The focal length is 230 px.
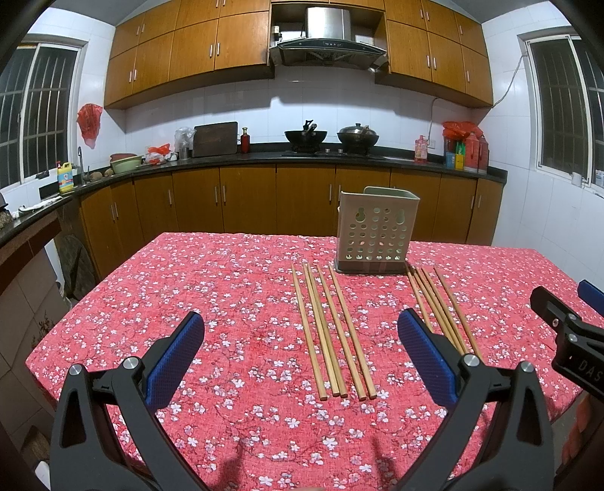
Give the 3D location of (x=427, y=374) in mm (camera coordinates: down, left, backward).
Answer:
(52, -51, -74)

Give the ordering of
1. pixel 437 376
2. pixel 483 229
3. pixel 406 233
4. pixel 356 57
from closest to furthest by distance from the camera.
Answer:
pixel 437 376 < pixel 406 233 < pixel 356 57 < pixel 483 229

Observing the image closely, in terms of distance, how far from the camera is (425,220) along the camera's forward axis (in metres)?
1.565

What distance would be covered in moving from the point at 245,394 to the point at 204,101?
225.5 cm

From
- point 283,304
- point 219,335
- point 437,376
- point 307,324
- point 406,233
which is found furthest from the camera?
point 406,233

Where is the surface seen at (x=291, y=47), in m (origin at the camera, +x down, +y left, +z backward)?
(-1.385, 0.066, -1.187)

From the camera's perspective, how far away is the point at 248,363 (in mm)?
227

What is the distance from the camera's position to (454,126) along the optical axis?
1632 millimetres

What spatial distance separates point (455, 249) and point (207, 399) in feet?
1.998

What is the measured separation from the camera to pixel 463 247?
52.1 cm

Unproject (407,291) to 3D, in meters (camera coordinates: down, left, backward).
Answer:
(0.076, -0.175, -0.353)

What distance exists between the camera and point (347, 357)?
23.5 cm

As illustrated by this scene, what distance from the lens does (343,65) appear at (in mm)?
1533

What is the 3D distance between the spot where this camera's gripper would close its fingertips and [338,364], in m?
0.137

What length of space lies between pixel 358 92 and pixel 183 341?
7.152ft

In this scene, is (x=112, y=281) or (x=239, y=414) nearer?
(x=239, y=414)

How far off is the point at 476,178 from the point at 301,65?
5.675 feet

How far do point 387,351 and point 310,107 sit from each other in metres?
1.990

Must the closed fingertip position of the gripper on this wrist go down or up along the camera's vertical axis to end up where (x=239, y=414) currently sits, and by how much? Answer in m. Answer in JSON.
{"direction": "down", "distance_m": 0.120}

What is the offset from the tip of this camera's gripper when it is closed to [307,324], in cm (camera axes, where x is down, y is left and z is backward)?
(6.6, -0.7, -15.5)

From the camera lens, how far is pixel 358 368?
22.3 centimetres

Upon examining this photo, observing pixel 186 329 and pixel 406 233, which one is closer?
pixel 186 329

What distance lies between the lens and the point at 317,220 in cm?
157.1

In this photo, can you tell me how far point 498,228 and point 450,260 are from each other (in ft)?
5.938

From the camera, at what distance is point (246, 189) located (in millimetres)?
1474

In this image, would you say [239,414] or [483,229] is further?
[483,229]

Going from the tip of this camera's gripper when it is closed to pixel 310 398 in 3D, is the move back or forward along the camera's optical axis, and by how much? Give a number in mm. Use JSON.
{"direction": "forward", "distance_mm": 58}
